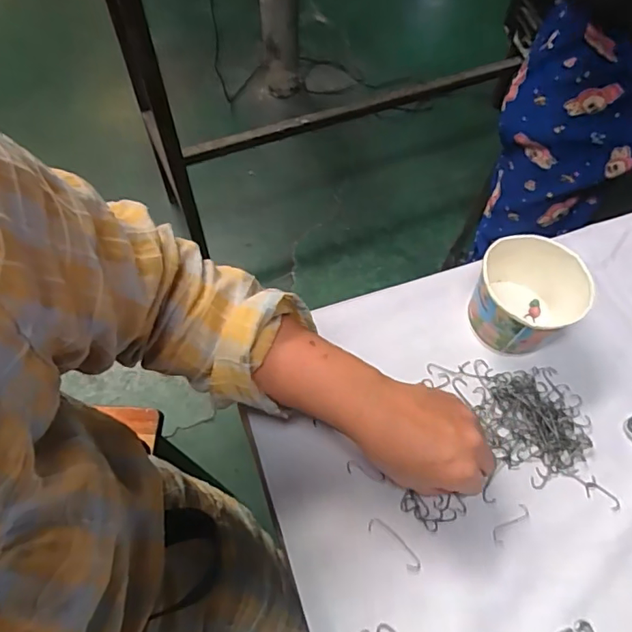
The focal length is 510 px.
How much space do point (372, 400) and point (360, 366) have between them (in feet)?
0.094

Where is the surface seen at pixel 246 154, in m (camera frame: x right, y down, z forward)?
(-0.236, -0.545, 1.727)

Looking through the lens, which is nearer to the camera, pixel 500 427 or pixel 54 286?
pixel 54 286

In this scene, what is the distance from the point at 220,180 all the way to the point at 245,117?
1.013 feet

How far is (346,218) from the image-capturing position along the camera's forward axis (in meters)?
1.543

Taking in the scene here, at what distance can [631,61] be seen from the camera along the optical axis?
0.722 m

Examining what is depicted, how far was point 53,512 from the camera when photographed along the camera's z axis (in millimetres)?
234

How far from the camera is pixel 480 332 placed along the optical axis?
0.476 m

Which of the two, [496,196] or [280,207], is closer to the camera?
[496,196]

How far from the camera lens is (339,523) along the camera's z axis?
1.328ft

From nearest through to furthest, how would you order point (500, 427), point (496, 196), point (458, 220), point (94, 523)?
1. point (94, 523)
2. point (500, 427)
3. point (496, 196)
4. point (458, 220)

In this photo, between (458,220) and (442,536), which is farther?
(458,220)

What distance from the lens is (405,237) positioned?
141.7 centimetres

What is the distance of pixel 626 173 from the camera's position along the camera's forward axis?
2.688 feet

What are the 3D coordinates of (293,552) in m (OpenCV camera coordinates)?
(-0.018, 0.182, 0.393)

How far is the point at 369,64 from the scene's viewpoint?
2015 millimetres

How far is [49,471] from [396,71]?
82.39 inches

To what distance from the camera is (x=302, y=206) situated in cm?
159.7

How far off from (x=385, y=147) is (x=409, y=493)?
1.480 m

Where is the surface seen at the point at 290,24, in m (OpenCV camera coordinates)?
(-0.085, -0.969, 1.699)

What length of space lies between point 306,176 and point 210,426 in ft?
2.844

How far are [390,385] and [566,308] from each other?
0.229 meters

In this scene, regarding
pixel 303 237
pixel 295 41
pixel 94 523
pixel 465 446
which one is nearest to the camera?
pixel 94 523
